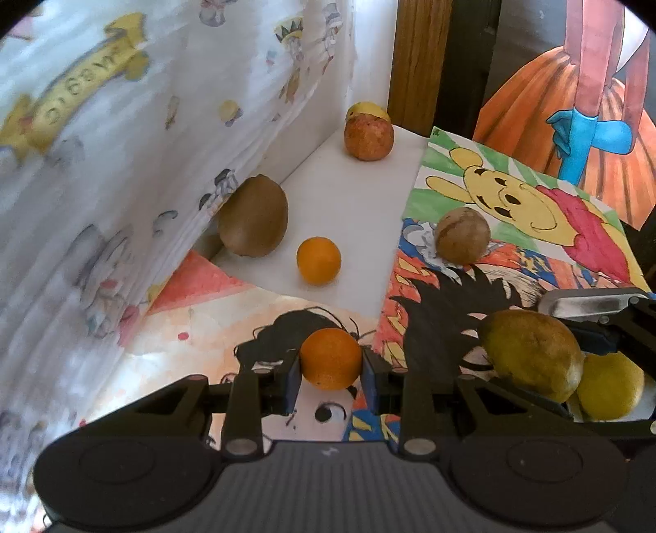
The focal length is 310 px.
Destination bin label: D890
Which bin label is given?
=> The destination bin label is D890.
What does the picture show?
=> A black gripper holds a small orange fruit over colorful cartoon pictures, with other fruits and a brown egg-shaped object nearby and a patterned white cloth on the left.
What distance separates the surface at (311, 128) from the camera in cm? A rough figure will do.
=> ~33 cm
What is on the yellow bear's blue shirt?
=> The yellow cartoon bear's shirt is red, not blue.
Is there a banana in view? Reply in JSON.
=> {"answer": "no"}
